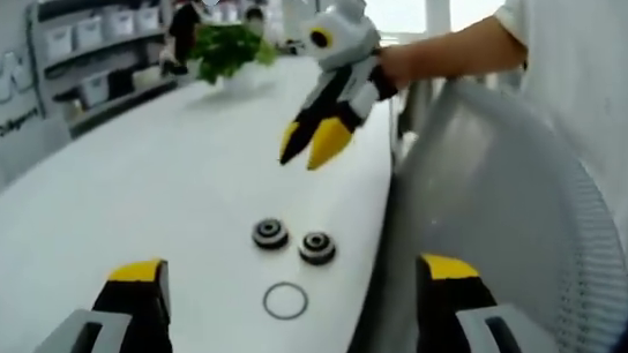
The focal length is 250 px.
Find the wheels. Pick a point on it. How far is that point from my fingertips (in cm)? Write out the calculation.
Where the fingertips would meet: pixel (294, 263), depth ≈ 11.6 cm
Wheels: pixel (271, 233), depth ≈ 28.0 cm
Ahead = object depth - fingertip depth = 28.0 - 11.6 = 16.4 cm
Right of the fingertips ≈ -2.2 cm
Down from the fingertips ≈ 4.3 cm
Total distance = √(ahead² + right² + down²) = √(16.4² + (-2.2)² + 4.3²) = 17.1 cm
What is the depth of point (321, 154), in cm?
22.0
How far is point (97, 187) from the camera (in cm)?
44.1
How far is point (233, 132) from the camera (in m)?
0.626
